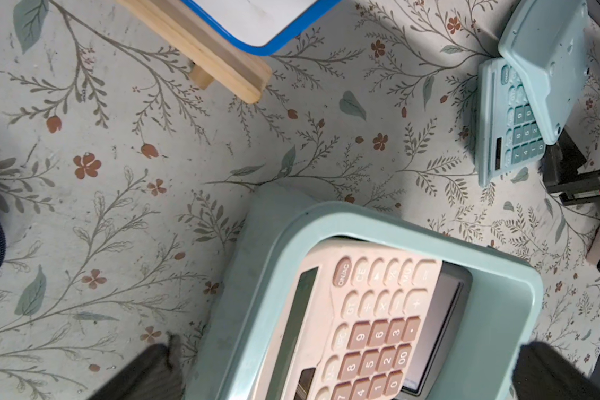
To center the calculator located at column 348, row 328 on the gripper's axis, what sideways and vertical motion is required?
0.4 centimeters right, then 10.6 centimeters down
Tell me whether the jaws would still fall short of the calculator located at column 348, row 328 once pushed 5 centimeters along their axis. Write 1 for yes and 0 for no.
1
